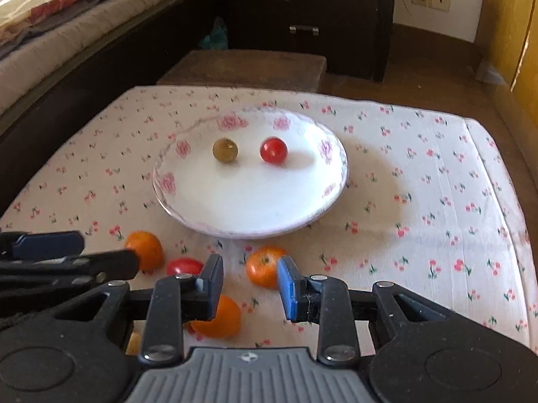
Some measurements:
Operator: Trimming the image upward from its lower edge, which of the wooden stool at (246, 70) or the brown fruit at (225, 149) is the first to be trimmed off?
[A] the brown fruit
[B] the wooden stool
Robot: [A] the brown fruit
Operator: If depth keying removed only the more distant of the wooden stool at (246, 70) and the red tomato at (273, 150), would the red tomato at (273, 150) stay in the picture?
[A] no
[B] yes
Robot: [B] yes
